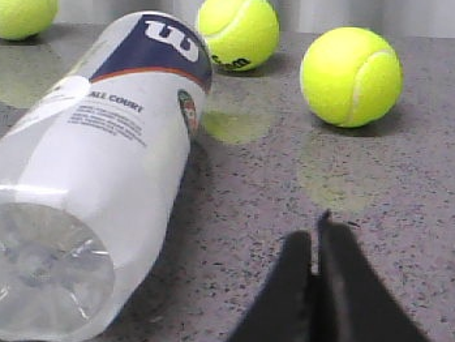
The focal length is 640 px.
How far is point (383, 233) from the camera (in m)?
0.312
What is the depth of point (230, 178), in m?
0.358
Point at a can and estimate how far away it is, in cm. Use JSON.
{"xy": [90, 175], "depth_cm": 22.7}
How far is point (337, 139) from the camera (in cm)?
41.2
